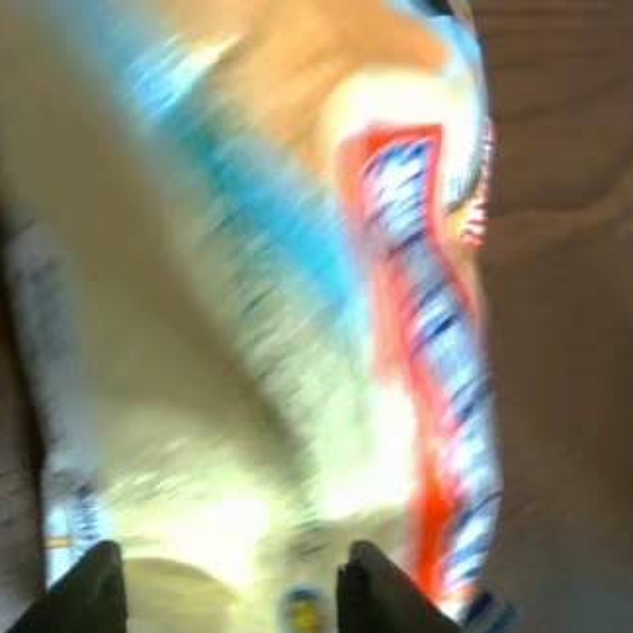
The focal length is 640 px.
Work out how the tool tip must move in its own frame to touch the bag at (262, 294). right 6mm, then up 36mm, then forward 24mm
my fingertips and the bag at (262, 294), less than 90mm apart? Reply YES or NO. YES
